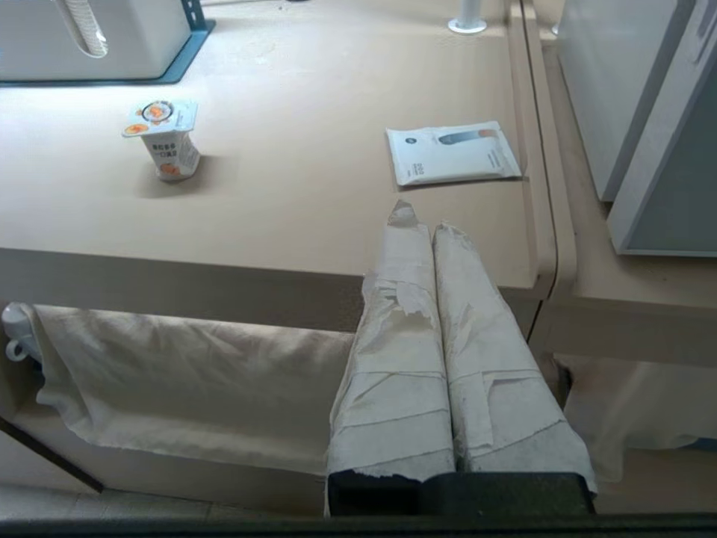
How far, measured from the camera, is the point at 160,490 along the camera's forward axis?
1.116 metres

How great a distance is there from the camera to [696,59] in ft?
0.910

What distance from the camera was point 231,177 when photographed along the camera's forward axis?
1.629 feet

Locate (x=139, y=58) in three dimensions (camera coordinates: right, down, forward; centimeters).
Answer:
(-27.3, -26.3, 62.3)

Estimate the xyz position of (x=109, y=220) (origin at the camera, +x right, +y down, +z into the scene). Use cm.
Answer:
(-23.2, -4.6, 46.8)

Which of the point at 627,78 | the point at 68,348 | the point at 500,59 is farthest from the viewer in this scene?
the point at 68,348

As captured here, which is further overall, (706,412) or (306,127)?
(706,412)

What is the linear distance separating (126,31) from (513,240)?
0.525 m

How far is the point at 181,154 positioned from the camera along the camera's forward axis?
485 millimetres

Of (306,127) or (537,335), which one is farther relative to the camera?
(306,127)

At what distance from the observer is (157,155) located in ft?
1.554

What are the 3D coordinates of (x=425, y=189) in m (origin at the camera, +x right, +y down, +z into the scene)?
(0.065, -0.076, 0.464)

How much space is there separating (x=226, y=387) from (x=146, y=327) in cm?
15.9

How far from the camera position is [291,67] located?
2.106 feet

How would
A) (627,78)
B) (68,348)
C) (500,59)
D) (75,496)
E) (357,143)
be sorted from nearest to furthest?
(627,78), (357,143), (500,59), (68,348), (75,496)

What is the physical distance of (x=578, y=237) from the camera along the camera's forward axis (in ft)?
1.345

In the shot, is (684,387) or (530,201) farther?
(684,387)

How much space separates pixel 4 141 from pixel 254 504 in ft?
2.803

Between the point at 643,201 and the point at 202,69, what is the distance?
56.1 cm

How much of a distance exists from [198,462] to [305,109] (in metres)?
0.673

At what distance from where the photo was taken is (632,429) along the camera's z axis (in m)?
0.704

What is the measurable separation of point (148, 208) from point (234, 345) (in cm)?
34.1

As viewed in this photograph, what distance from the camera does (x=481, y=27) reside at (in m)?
0.685
